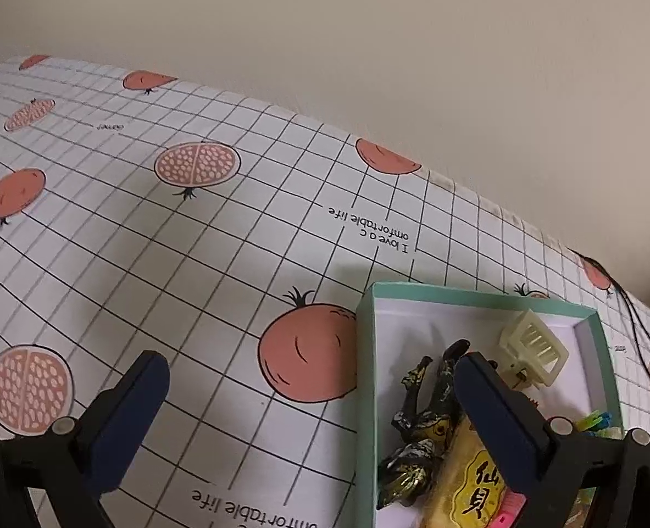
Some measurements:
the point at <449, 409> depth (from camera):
16cm.
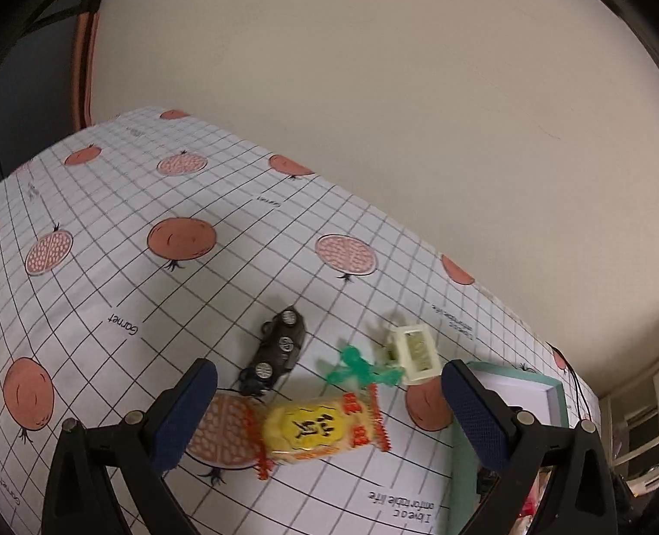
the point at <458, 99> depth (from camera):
28cm.
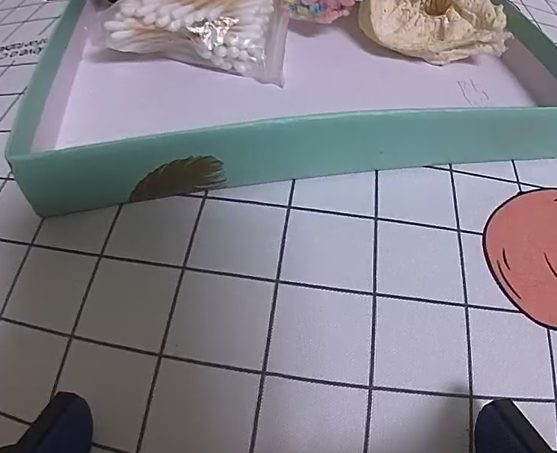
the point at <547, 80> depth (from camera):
19cm.
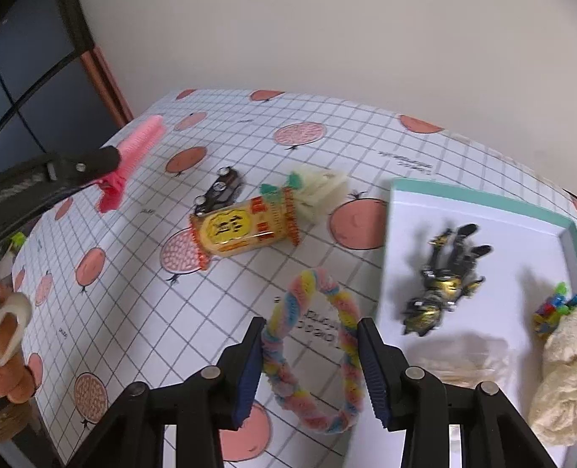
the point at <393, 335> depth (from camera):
17cm.
